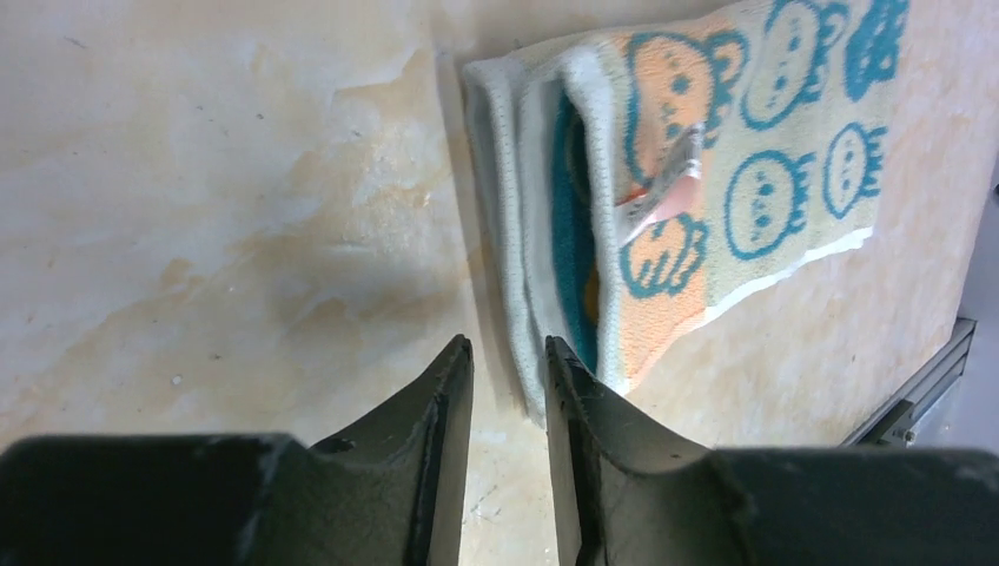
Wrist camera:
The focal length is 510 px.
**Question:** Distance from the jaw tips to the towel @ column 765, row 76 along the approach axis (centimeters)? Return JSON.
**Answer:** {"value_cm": 9.8}

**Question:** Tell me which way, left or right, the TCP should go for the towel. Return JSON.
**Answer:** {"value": "right"}

